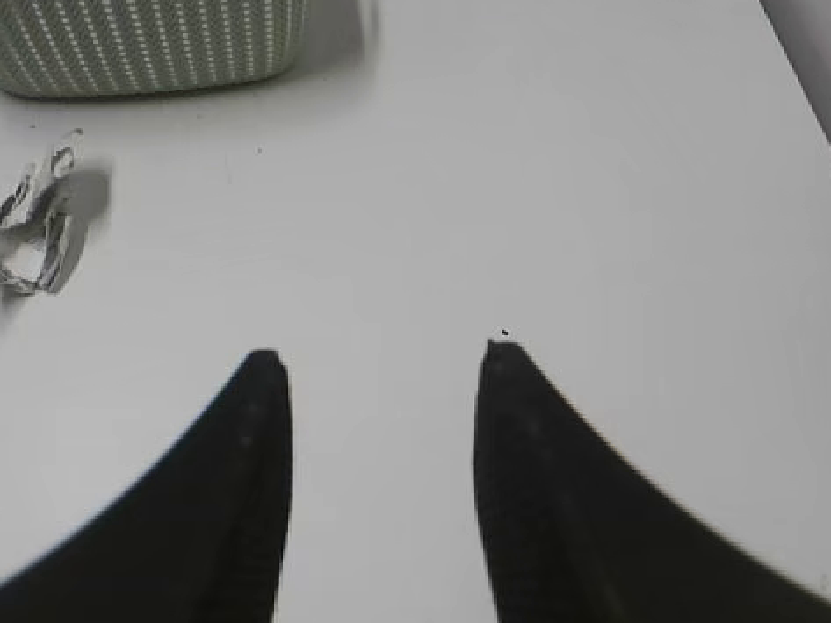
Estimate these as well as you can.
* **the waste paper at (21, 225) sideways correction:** 16.5 cm to the left
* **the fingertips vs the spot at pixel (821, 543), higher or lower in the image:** higher
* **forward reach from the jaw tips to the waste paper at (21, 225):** 27.2 cm
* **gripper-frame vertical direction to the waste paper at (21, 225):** down
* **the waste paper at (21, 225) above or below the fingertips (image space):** above
